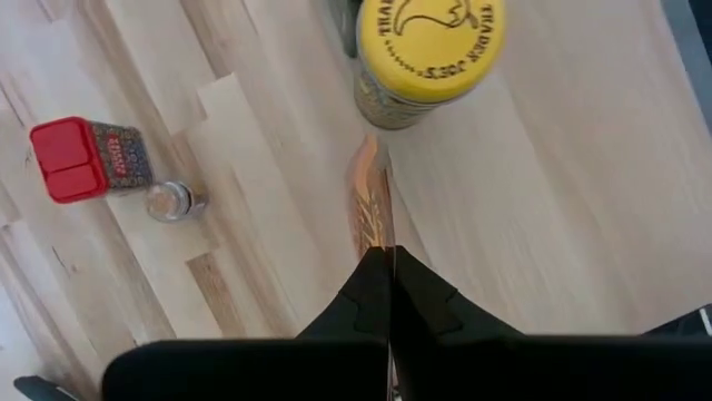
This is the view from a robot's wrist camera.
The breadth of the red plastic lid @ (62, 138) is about 4.6 centimeters.
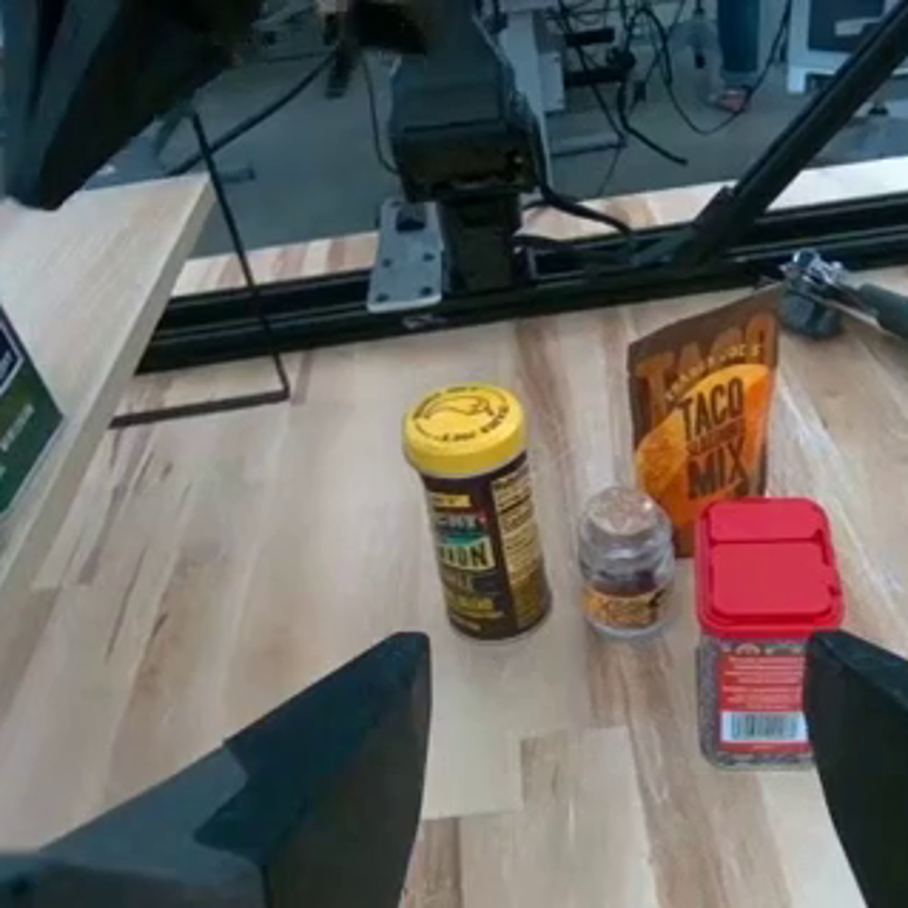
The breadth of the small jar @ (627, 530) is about 3.9 centimeters.
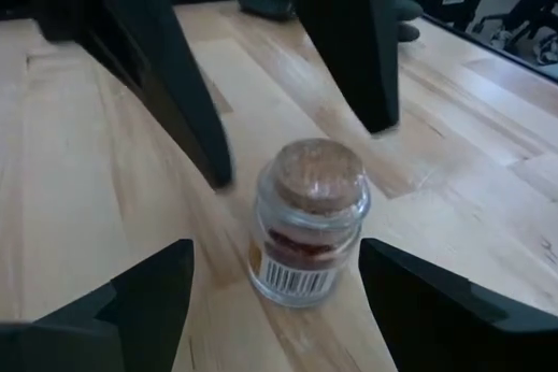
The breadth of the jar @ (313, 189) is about 3.6 centimeters.
